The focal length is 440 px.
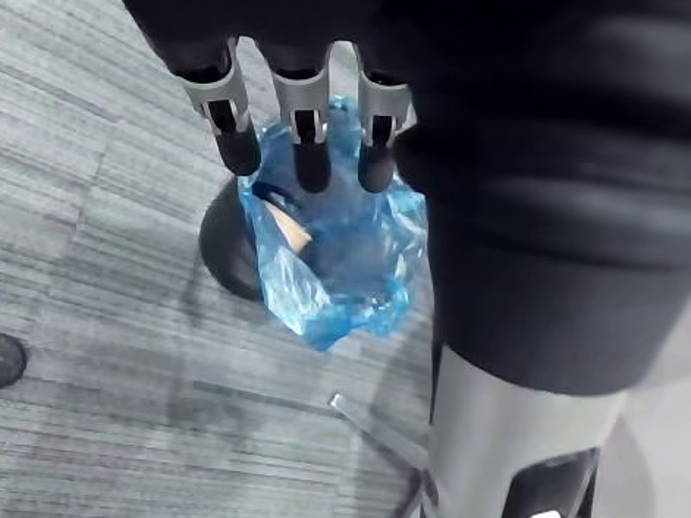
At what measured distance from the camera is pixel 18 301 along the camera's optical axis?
52.9 cm

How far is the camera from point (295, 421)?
2.246ft

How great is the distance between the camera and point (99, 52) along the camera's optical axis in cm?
57.0

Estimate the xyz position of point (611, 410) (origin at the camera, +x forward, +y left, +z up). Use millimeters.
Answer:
(67, -42, -24)

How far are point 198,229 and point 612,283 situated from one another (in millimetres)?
615

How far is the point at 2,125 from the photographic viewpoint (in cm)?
52.4

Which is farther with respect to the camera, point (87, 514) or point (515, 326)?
point (87, 514)

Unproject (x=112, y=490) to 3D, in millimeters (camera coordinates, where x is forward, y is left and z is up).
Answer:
(569, 274, -275)

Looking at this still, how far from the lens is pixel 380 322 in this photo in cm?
45.9

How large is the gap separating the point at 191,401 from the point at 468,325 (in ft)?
2.026

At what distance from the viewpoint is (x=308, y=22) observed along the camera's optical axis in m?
0.074

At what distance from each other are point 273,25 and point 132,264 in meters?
0.565

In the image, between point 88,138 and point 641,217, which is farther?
point 88,138

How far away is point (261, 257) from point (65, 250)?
0.319 meters

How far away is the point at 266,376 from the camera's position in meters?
0.664

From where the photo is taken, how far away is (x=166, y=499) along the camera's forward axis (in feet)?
1.964

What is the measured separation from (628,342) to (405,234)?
0.451 m

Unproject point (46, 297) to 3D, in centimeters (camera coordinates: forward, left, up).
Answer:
(54.1, 33.4, -4.2)

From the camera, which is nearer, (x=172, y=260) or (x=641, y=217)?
(x=641, y=217)

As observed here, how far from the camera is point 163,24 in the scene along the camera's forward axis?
86mm

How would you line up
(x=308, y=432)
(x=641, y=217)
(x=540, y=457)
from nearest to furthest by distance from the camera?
(x=641, y=217) → (x=540, y=457) → (x=308, y=432)

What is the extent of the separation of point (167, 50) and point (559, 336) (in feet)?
0.322

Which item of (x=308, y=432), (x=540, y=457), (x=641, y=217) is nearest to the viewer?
(x=641, y=217)
